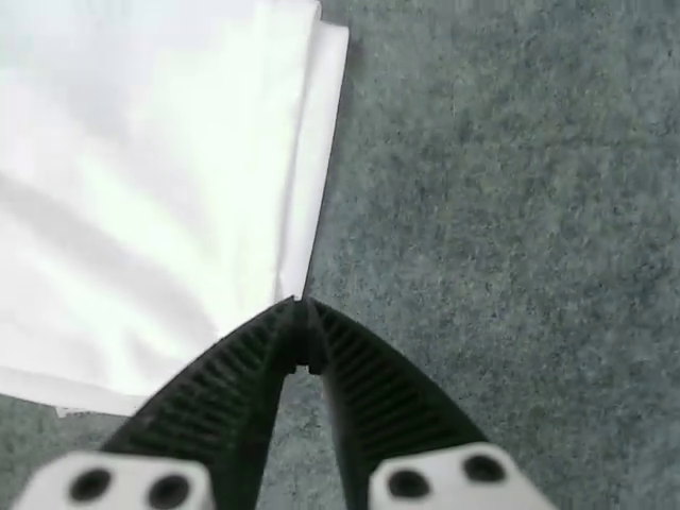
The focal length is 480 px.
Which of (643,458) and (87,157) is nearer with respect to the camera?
(87,157)

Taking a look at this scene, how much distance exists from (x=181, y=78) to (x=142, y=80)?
12 mm

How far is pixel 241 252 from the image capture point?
16.1 centimetres

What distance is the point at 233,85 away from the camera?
156 mm

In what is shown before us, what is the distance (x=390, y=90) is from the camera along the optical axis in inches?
6.28

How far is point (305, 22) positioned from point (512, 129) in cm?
7.7

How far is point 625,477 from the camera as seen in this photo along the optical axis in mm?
182

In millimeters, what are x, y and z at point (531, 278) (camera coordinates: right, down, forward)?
(70, 11, 171)

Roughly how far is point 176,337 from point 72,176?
0.201 feet

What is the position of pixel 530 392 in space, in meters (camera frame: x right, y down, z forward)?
(0.071, 0.053, 0.176)

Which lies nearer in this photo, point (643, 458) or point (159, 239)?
point (159, 239)

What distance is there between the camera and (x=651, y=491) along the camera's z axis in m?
0.184

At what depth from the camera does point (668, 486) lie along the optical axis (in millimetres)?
184

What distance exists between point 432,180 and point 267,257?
0.062 meters

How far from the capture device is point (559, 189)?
16.8 cm

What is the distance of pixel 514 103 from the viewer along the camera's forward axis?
16.3 cm

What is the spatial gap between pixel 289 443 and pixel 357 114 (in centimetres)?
11.7

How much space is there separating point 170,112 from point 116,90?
0.058 ft

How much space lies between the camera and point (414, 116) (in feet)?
0.528

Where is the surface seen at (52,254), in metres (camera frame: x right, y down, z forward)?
(-0.091, 0.002, 0.156)

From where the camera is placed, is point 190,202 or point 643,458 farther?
point 643,458
